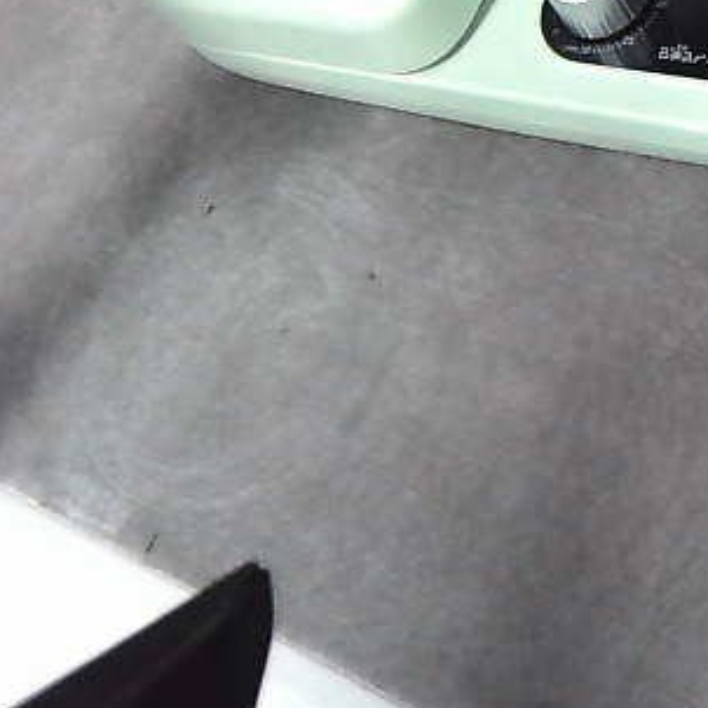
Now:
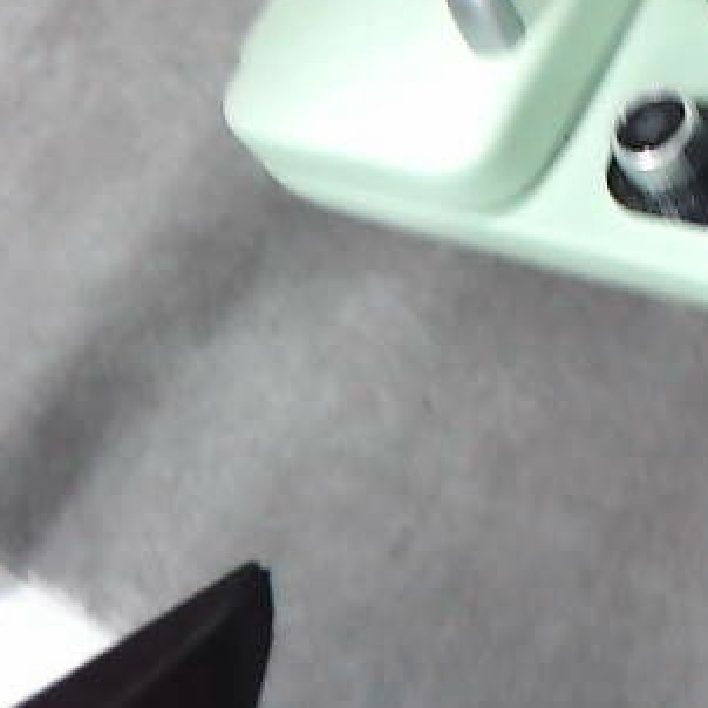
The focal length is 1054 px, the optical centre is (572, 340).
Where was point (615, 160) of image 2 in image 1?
[548, 5]
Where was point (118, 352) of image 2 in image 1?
[51, 245]
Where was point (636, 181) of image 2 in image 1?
[572, 26]
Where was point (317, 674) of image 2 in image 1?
[278, 548]
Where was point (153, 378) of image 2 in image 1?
[90, 269]
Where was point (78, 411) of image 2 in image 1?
[15, 307]
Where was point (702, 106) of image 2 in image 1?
out of view
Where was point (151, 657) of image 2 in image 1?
on the gripper
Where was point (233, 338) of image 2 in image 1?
[169, 222]
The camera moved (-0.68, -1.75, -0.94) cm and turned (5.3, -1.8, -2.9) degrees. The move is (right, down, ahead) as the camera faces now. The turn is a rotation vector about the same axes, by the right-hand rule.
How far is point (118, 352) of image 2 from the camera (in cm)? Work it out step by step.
In image 1: (51, 245)
Lens distortion: small
With the camera's turn undone = (51, 245) rotated by (-5.3, 1.8, 2.9) degrees = (97, 319)
Disparity in y = 319 - 352 = -33 px
Pixels from centre = 319 - 340 = -21 px
Depth = (focal length * move down - pixels from centre * move ahead) / disparity = (1054 * (-1.75) - (-21) * (-0.94)) / (-33) = (-1844.5 - 19.74) / (-33) = -1864.24 / (-33) = 56.5 cm
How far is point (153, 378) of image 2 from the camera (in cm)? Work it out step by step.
In image 1: (90, 269)
Lens distortion: small
With the camera's turn undone = (90, 269) rotated by (-5.3, 1.8, 2.9) degrees = (133, 344)
Disparity in y = 344 - 378 = -34 px
Pixels from centre = 344 - 340 = 4 px
Depth = (focal length * move down - pixels from centre * move ahead) / disparity = (1054 * (-1.75) - 4 * (-0.94)) / (-34) = (-1844.5 - (-3.76)) / (-34) = -1840.74 / (-34) = 54.1 cm
